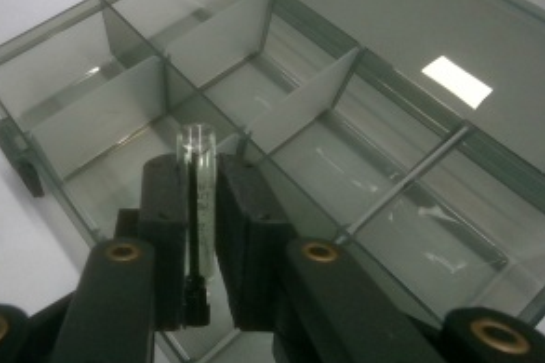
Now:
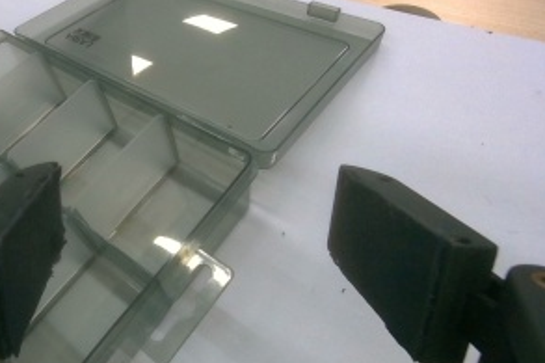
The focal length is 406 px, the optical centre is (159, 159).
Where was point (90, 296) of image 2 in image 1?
hidden
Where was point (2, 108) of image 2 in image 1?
[208, 47]
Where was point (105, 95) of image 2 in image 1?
[352, 72]
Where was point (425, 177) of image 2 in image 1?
out of view
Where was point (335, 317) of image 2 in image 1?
out of view
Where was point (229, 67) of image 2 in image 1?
[476, 66]
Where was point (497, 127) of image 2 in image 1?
out of view
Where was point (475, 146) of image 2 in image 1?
out of view
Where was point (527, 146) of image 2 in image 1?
out of view
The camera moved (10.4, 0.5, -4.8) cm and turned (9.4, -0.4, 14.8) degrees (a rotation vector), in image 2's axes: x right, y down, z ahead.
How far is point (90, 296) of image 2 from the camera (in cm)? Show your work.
Same point in image 1: hidden, so can't triangulate
Depth by eye ≈ 18.8 cm
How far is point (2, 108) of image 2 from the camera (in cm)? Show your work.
Same point in image 1: (208, 47)
Lens distortion: small
With the camera's turn undone = (208, 47) rotated by (-9.4, 0.4, -14.8) degrees = (188, 107)
Shift in x = 188 - 2 = 186 px
Pixels from centre = 188 - 159 = 29 px
Depth = (focal length * move right - pixels from centre * move ahead) / shift = (406 * 10.4 - 29 * (-4.8)) / 186 = (4222.4 - (-139.2)) / 186 = 4361.6 / 186 = 23.4 cm
